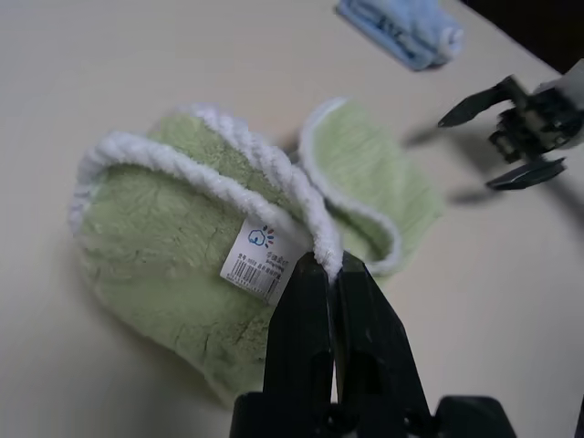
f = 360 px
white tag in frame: Yep.
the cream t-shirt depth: Not in the image.
